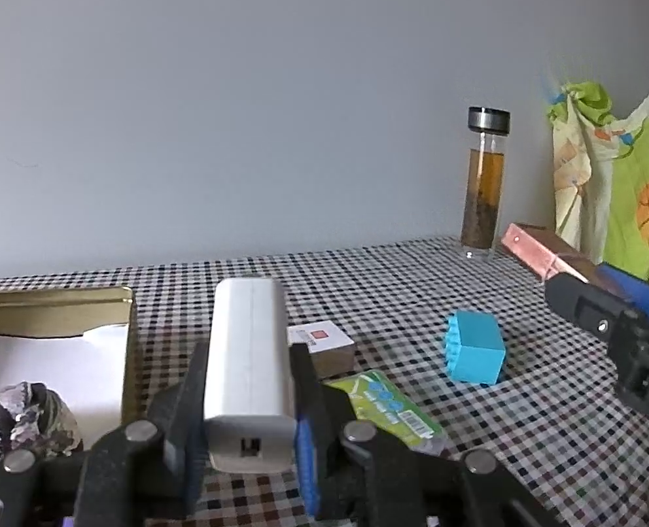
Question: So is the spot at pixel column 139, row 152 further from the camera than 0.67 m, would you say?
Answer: No.

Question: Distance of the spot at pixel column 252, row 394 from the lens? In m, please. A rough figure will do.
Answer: 0.09 m.

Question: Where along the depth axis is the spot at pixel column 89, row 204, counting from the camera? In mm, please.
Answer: 418 mm.

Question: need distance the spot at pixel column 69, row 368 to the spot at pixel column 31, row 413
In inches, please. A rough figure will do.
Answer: 4 in.

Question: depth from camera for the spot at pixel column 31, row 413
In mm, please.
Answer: 156 mm.

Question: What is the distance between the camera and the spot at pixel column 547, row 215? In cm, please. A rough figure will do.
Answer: 74 cm.

